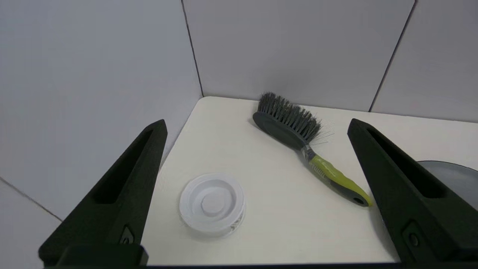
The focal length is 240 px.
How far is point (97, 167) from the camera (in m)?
0.331
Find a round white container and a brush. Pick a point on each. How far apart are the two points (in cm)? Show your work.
Round white container: at (211, 201), depth ≈ 40.1 cm
Brush: at (288, 122), depth ≈ 48.2 cm
Offset in the image plane ≈ 19.7 cm
Depth offset = 48.2 − 40.1 = 8.1 cm
Total distance = √(offset in the image plane² + depth offset²) = √(19.7² + 8.1²) = 21.3 cm
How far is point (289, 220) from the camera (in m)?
0.389
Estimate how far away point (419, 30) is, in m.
0.416
